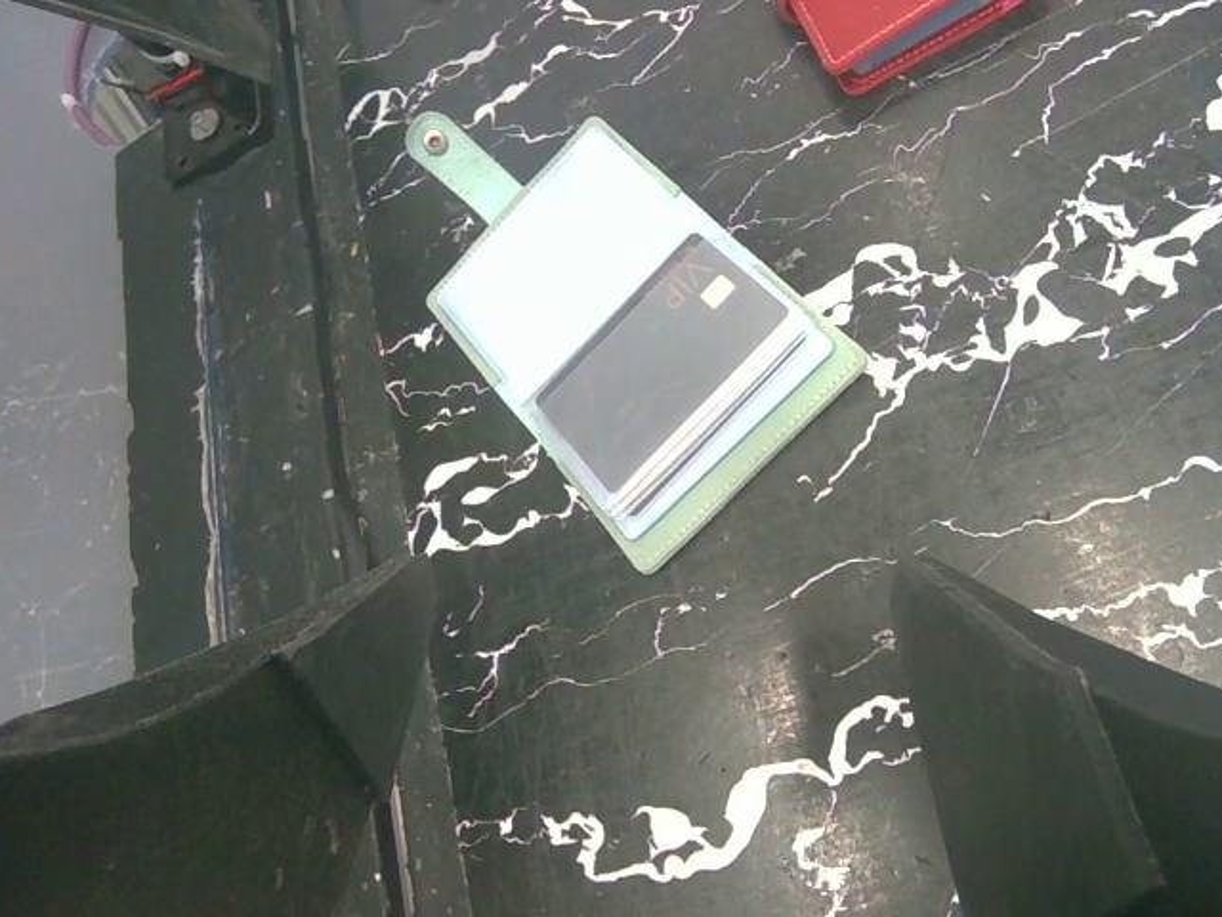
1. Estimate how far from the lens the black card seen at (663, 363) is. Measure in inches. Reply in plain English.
From where the picture was taken, the black card seen at (663, 363) is about 11.3 in away.
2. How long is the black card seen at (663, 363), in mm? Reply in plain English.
The maximum extent of the black card seen at (663, 363) is roughly 85 mm.
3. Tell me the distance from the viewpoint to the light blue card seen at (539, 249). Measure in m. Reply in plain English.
From where the picture was taken, the light blue card seen at (539, 249) is about 0.323 m away.
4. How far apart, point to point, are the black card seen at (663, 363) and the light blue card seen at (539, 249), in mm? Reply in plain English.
The black card seen at (663, 363) and the light blue card seen at (539, 249) sit about 78 mm from each other.
